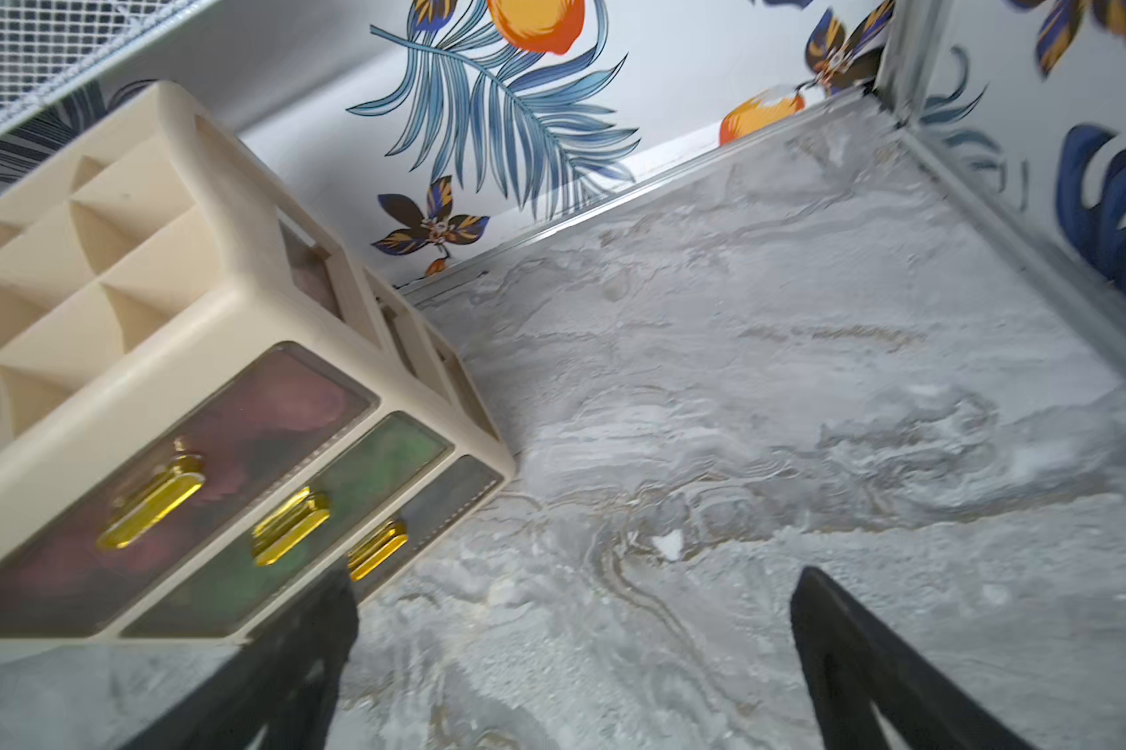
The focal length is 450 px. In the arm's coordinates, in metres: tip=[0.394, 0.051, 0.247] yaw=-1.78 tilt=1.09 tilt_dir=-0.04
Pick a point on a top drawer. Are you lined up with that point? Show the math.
Top drawer: at (269, 434)
Going straight down, the gripper lands at: (698, 648)
Gap right in the picture ≈ -0.185 m
Gap up in the picture ≈ 0.079 m
Picture right, in the arm's axes = (cos(yaw), sin(yaw)) = (cos(-1.78), sin(-1.78)) = (-0.208, -0.978)
Picture up, in the arm's axes = (-sin(yaw), cos(yaw)) = (0.978, -0.208)
Move = gap right · picture right + gap up · picture up = -0.185 · (-0.208, -0.978) + 0.079 · (0.978, -0.208) = (0.116, 0.164) m
Goal = tip + move = (0.394, 0.051) + (0.116, 0.164) = (0.510, 0.215) m
Distance to move = √(0.116² + 0.164²) = 0.201 m
Lined up (within 0.02 m)? 0.201 ≥ 0.02, so no
